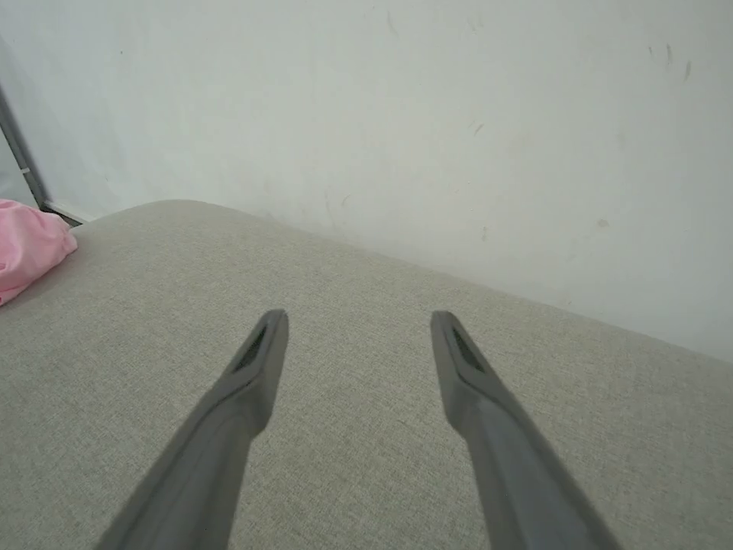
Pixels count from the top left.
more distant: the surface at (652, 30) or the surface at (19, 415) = surface at (652, 30)
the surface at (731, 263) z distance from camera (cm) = 36
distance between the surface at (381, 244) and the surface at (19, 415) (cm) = 47
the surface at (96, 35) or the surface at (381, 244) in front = surface at (381, 244)
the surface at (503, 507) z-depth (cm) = 6
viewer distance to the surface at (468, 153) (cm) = 47
